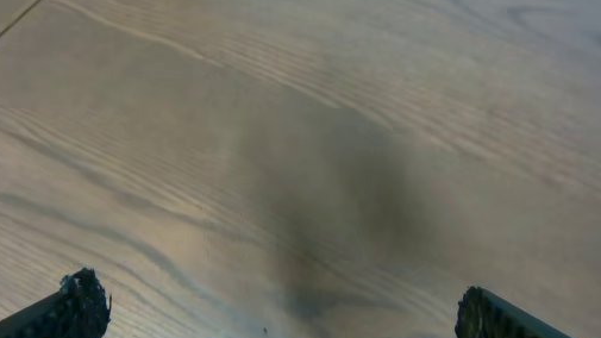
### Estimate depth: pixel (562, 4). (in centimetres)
Approximately 54.5 cm.

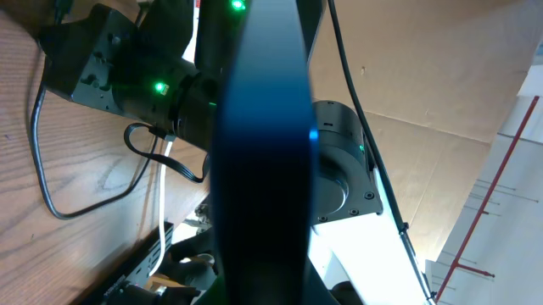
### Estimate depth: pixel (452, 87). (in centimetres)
Approximately 75.5 cm.

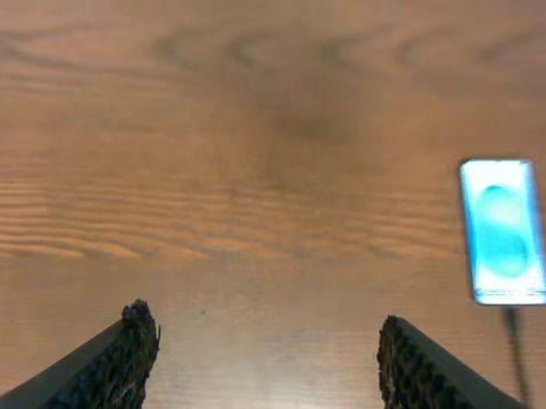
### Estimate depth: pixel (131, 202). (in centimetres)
Approximately 40.0 cm.

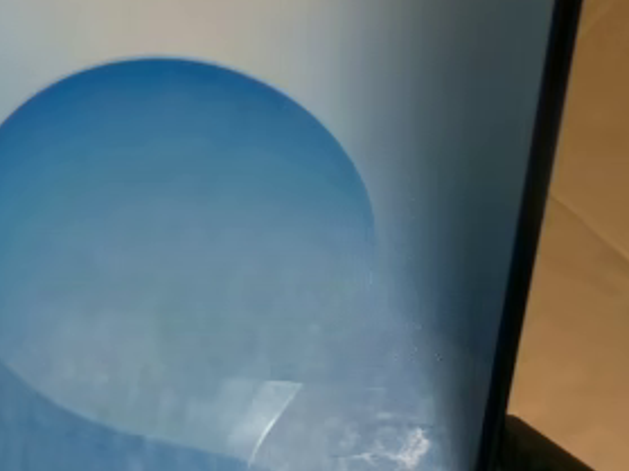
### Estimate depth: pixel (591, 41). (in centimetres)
Approximately 78.9 cm.

